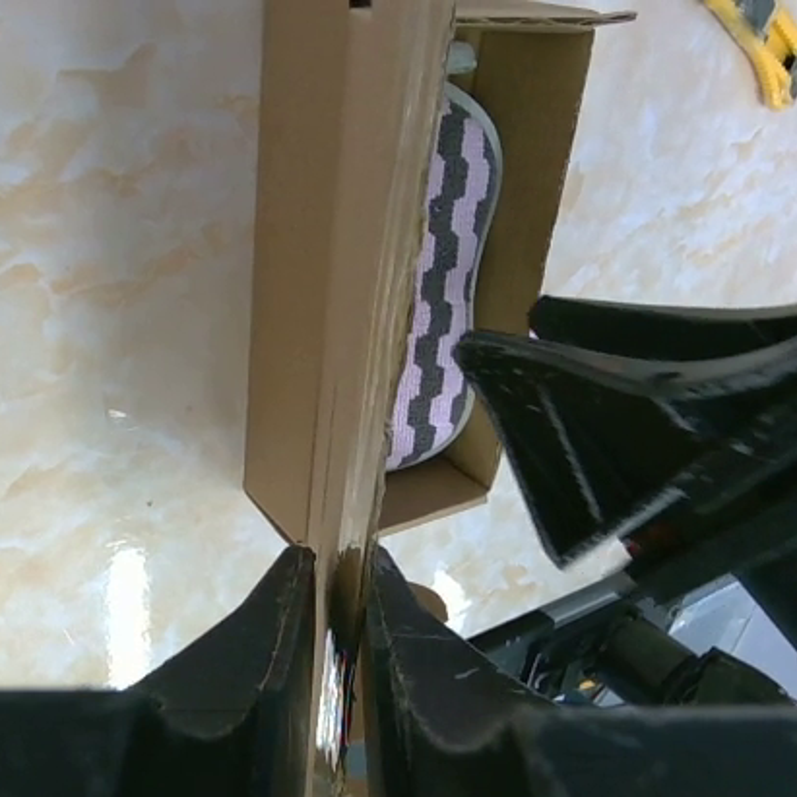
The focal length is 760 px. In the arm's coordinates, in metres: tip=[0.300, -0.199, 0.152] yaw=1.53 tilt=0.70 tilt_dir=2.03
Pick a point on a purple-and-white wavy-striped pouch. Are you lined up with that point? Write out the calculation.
Purple-and-white wavy-striped pouch: at (433, 402)
Where the gripper would land, going straight down: (84, 348)
Gap right in the image ≈ 0.122 m
Gap up in the image ≈ -0.043 m
Image right, in the arm's axes = (cos(yaw), sin(yaw)) = (cos(1.53), sin(1.53)) = (0.041, 0.999)
Image up, in the arm's axes = (-sin(yaw), cos(yaw)) = (-0.999, 0.041)
Move = gap right · image right + gap up · image up = 0.122 · (0.041, 0.999) + (-0.043) · (-0.999, 0.041) = (0.048, 0.120) m
Goal = tip + move = (0.300, -0.199) + (0.048, 0.120) = (0.348, -0.079) m
Distance to move = √(0.048² + 0.120²) = 0.129 m
Lined up (within 0.02 m)? 0.129 ≥ 0.02, so no
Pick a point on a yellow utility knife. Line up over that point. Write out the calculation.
Yellow utility knife: at (761, 28)
Where the gripper would land, going straight down: (84, 348)
Gap right in the image ≈ 0.333 m
Gap up in the image ≈ 0.081 m
Image right, in the arm's axes = (cos(yaw), sin(yaw)) = (cos(1.53), sin(1.53)) = (0.041, 0.999)
Image up, in the arm's axes = (-sin(yaw), cos(yaw)) = (-0.999, 0.041)
Move = gap right · image right + gap up · image up = 0.333 · (0.041, 0.999) + 0.081 · (-0.999, 0.041) = (-0.067, 0.336) m
Goal = tip + move = (0.300, -0.199) + (-0.067, 0.336) = (0.233, 0.137) m
Distance to move = √((-0.067)² + 0.336²) = 0.343 m
Lined up before moving (within 0.02 m)? 0.343 ≥ 0.02, so no
